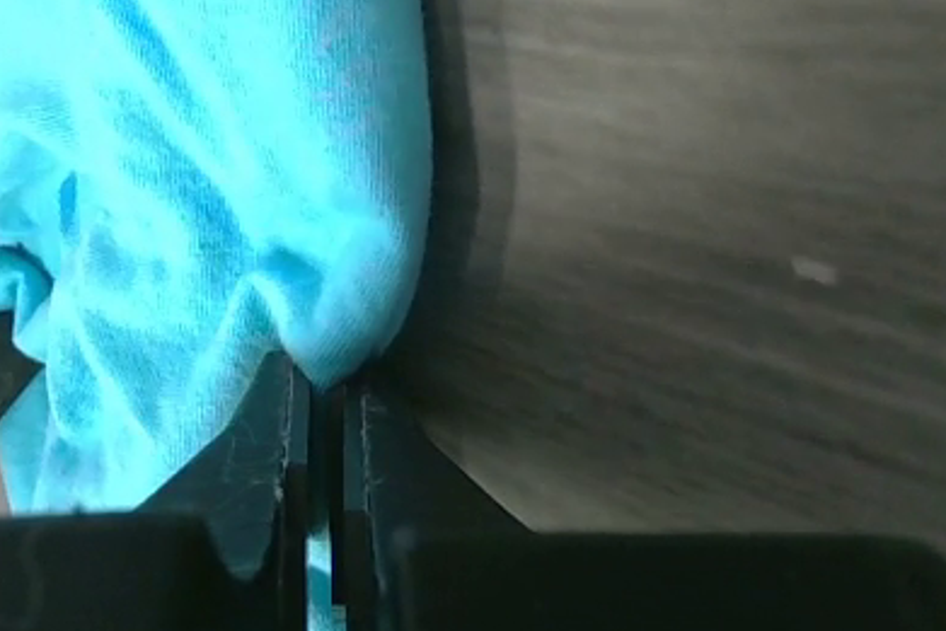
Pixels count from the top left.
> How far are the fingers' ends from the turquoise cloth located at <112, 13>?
~2.5 in
